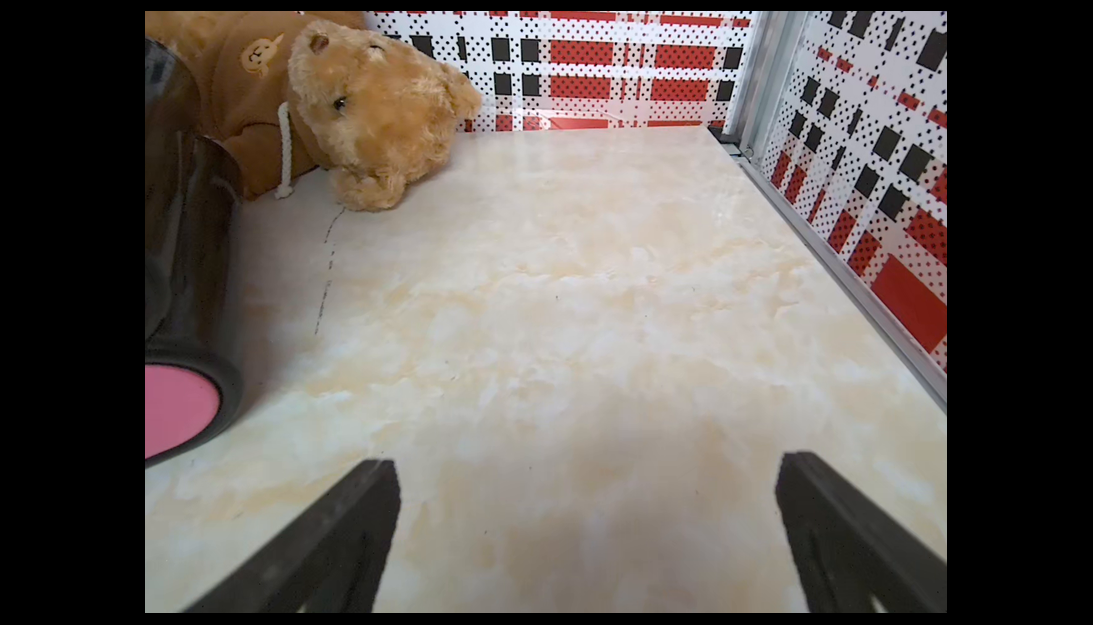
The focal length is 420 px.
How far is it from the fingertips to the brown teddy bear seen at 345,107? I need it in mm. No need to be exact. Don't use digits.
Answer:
Three hundred sixteen millimetres
